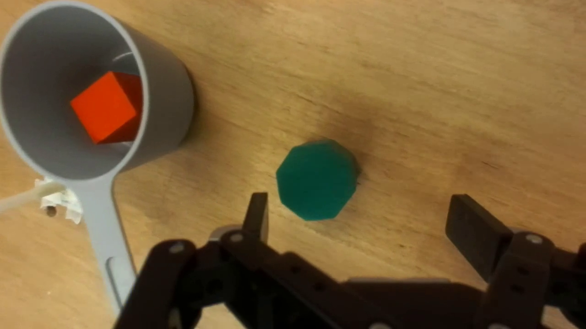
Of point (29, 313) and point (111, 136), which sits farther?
point (29, 313)

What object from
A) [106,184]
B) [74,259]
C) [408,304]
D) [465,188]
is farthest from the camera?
[74,259]

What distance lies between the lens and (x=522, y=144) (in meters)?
0.17

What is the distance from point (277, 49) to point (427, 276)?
6.23 inches

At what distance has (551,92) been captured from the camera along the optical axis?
0.17 meters

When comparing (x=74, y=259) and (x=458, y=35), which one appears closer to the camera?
(x=458, y=35)

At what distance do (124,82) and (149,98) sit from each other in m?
0.04

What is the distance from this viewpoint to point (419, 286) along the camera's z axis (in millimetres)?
94

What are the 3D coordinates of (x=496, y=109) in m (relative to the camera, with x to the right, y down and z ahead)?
(0.105, -0.030, 0.175)

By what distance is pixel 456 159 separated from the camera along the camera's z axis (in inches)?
7.21

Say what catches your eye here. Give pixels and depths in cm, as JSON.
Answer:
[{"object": "grey mug cup", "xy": [169, 96], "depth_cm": 17.2}, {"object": "red cube", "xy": [104, 108], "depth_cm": 18.3}, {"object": "green block", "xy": [315, 180], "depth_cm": 15.7}]

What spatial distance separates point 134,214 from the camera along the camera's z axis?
9.08 inches

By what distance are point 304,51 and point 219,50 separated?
0.169ft

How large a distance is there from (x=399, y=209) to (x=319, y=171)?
2.57 inches

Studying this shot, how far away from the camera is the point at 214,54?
0.666 ft

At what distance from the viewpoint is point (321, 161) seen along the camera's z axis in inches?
6.15

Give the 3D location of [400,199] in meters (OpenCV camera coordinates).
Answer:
(0.061, 0.019, 0.192)

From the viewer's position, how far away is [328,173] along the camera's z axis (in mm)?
156
